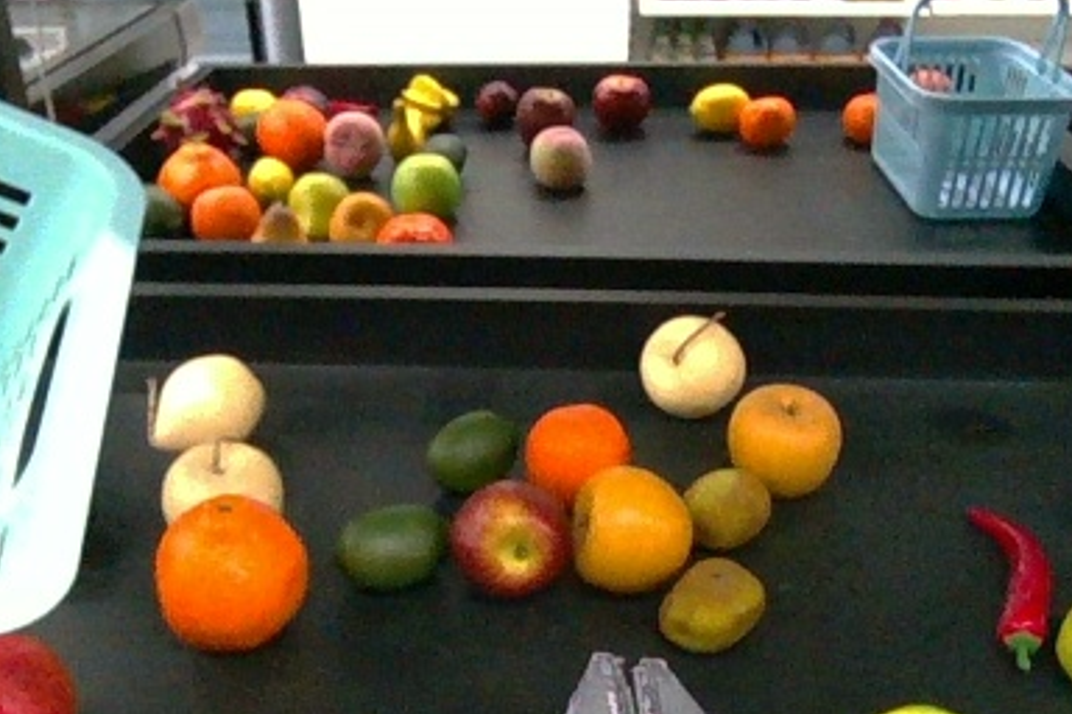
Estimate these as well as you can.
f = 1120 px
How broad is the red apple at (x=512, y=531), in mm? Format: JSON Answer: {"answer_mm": 81}
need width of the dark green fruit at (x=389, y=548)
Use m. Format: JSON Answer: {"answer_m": 0.07}
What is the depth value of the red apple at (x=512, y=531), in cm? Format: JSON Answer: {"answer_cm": 74}
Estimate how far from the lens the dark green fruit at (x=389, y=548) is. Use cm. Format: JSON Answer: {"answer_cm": 75}
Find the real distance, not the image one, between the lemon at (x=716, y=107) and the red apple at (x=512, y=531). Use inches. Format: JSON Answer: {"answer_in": 53}
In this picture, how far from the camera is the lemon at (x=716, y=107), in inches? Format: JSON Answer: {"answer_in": 74}
